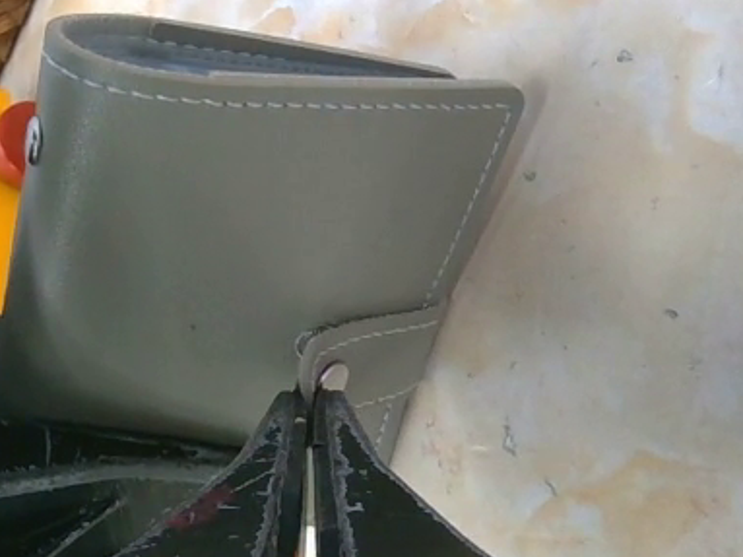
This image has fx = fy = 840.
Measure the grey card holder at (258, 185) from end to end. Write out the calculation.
Real span ≈ 7.0 cm
Endpoints: (227, 442), (288, 41)
Span in the image = √((288 - 227)² + (442 - 41)²) = 406 px
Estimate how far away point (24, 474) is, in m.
0.13
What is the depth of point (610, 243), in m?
0.14
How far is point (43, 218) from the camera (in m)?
0.12
